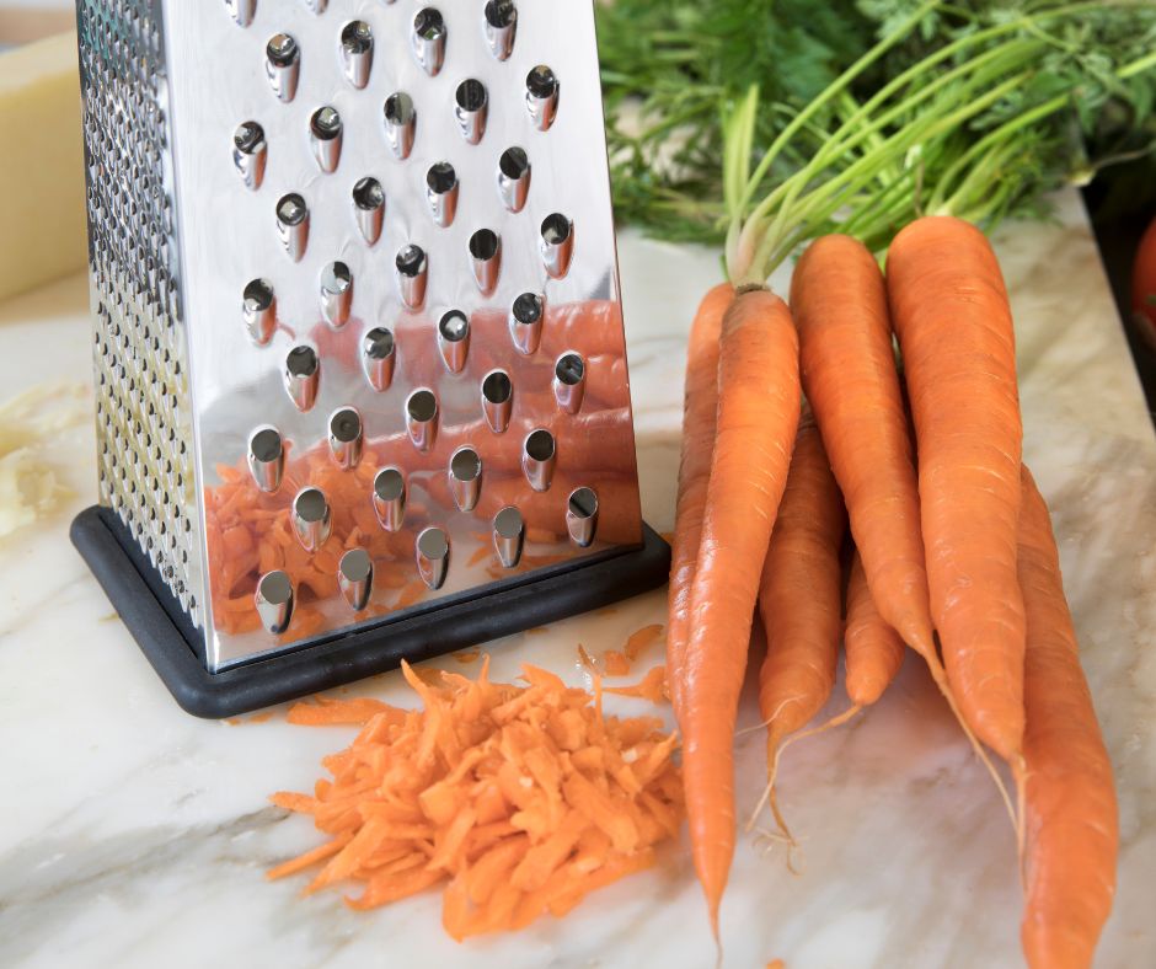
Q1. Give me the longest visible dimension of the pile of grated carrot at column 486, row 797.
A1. 3.4 inches

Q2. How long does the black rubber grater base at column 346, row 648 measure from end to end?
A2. 5.1 inches

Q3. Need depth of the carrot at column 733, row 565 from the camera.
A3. 20.4 inches

